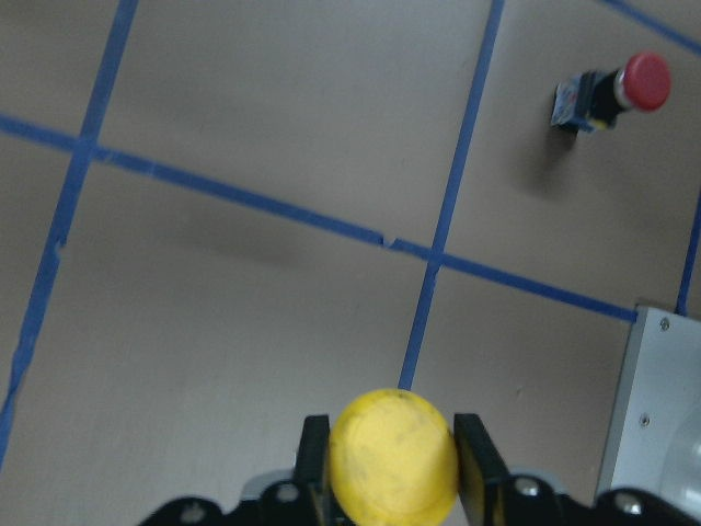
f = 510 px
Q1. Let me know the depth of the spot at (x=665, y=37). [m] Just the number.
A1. 0.435

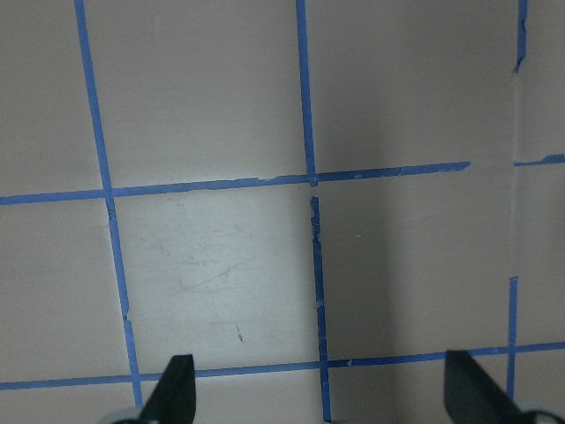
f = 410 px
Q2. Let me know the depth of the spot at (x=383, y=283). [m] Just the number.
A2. 0.503

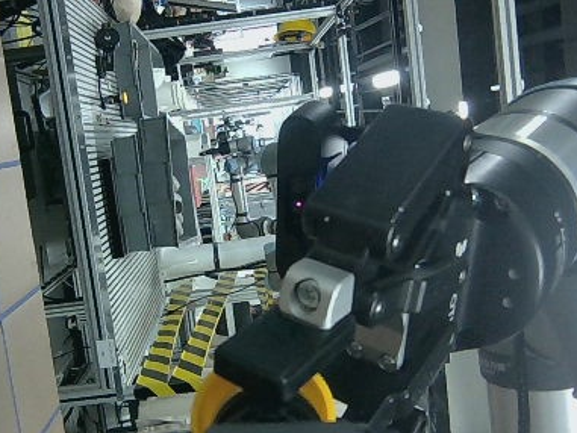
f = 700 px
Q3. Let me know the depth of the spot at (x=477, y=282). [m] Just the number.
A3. 0.269

